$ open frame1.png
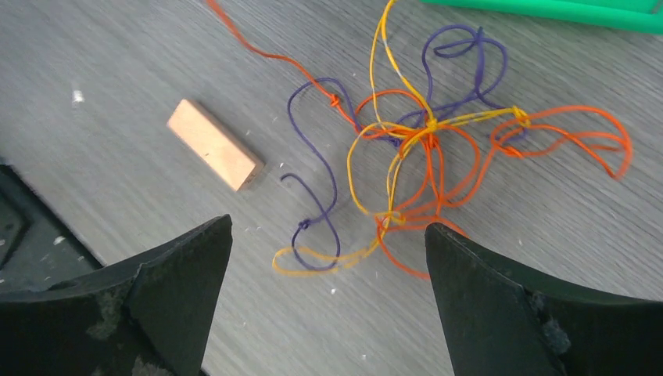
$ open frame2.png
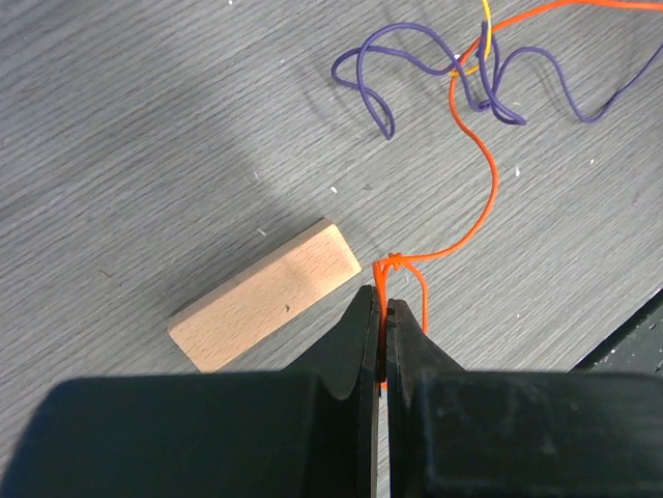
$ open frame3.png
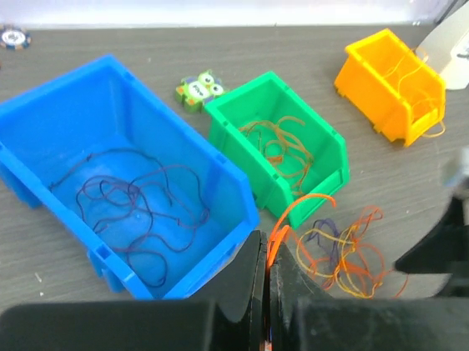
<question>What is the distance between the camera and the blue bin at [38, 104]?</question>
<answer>34.1 centimeters</answer>
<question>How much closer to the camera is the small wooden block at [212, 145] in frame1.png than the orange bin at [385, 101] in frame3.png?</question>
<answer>32.8 centimeters</answer>
